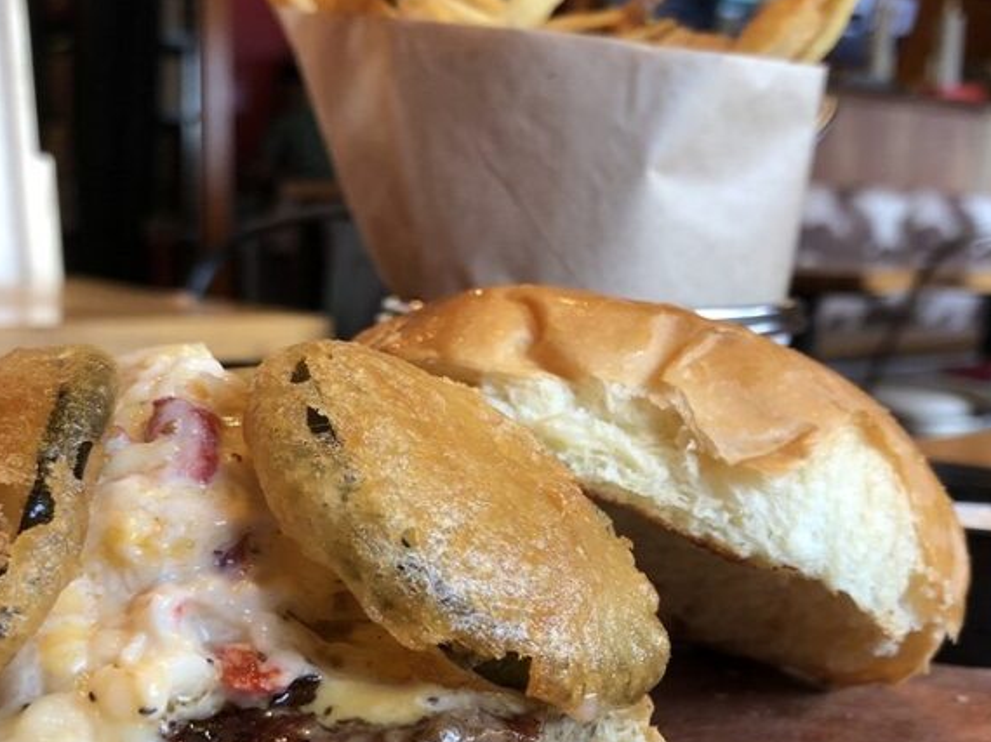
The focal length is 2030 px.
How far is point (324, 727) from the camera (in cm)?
27.3
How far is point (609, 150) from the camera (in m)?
0.44
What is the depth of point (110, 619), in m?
0.27
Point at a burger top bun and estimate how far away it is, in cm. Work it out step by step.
Location: (720, 473)
Edges: (444, 301), (955, 629)
Size in pixels = sqrt((955 - 444)**2 + (629 - 301)**2) = 607 px
Physical size ~ 10.4 cm
Depth = focal length * physical size / size in pixels = 2030 * 10.4 / 607 = 34.8 cm
